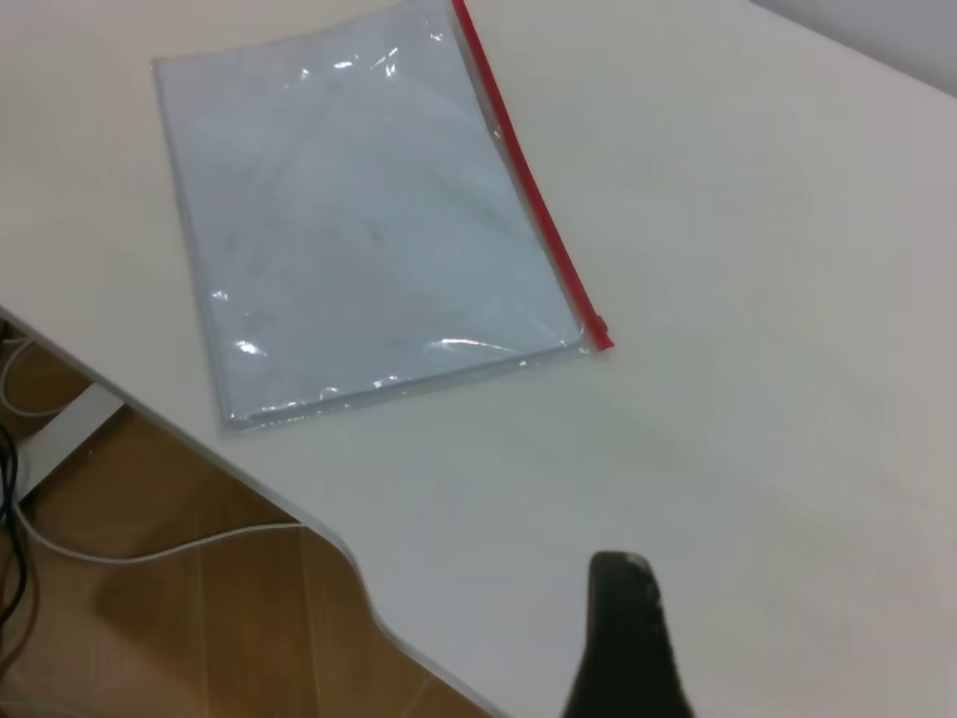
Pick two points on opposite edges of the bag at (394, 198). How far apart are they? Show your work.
True span ≈ 23.5 cm
Endpoints: (187, 245), (529, 169)
Span in the image = √((529 - 187)² + (245 - 169)²) = 350 px
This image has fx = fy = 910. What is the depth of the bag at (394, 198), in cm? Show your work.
Distance = focal length · true span / span in the image = 910 · 23.5 / 350 = 61.1 cm
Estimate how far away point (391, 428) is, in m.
0.53
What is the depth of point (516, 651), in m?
0.46
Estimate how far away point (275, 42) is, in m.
0.69
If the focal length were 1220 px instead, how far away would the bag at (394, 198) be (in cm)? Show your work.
Distance = focal length · true span / span in the image = 1220 · 23.5 / 350 = 81.9 cm
